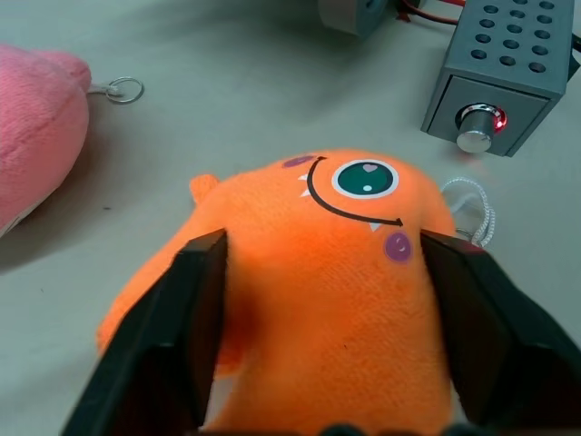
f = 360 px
Is pixel 14,222 more remote from the camera than pixel 386,228? True or false? true
Checking: how far is pixel 443,280 from my camera right now? A rough figure will do. It's about 86 mm away.
What is the distance between the camera and pixel 165,222? A rough figure will do. Around 131 mm.
Let me know the depth of pixel 244,392. A rough figure will do. 82 mm.
does the camera sit more than 300 mm from pixel 68,115
True or false? false
